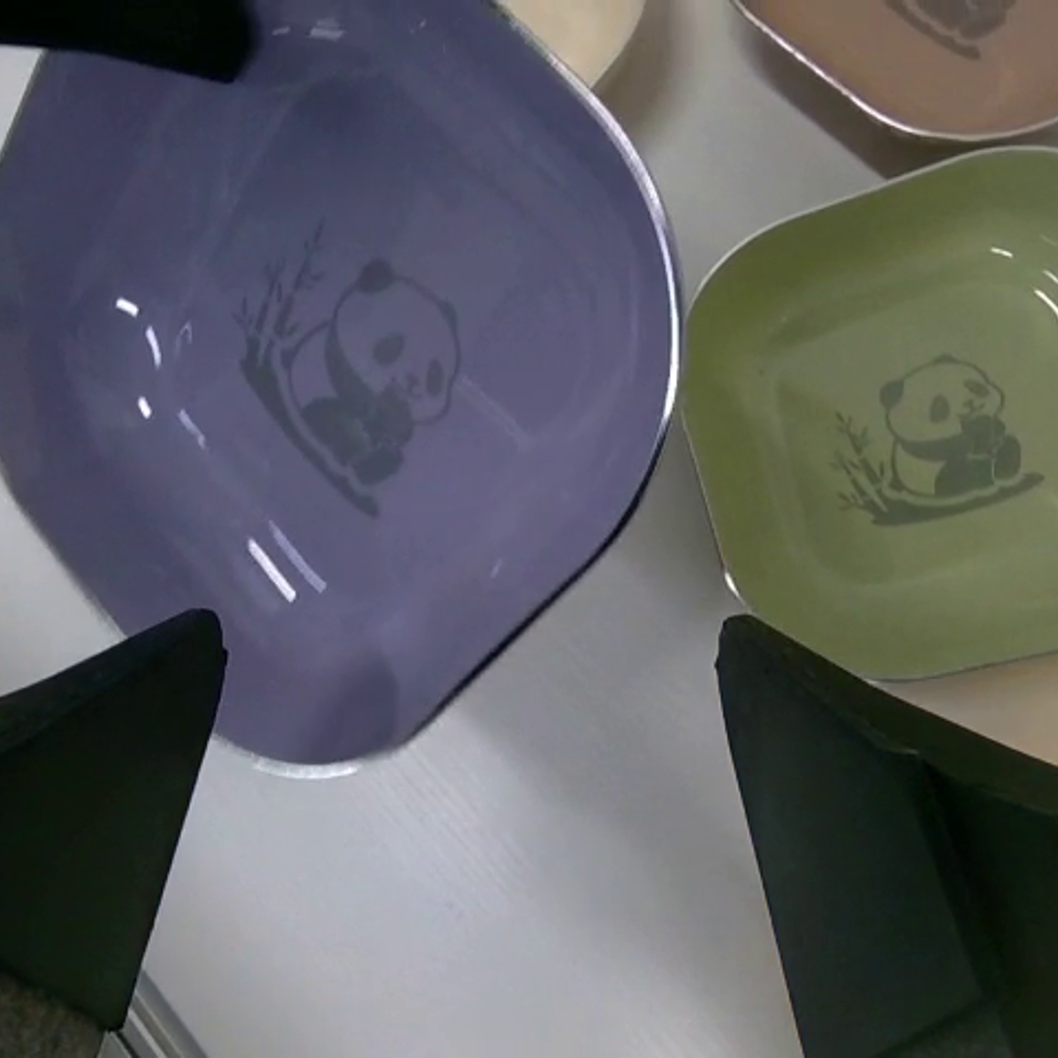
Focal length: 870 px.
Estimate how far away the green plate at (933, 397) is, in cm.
25.5
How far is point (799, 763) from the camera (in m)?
0.109
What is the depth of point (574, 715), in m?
0.304
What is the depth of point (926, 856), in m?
0.076
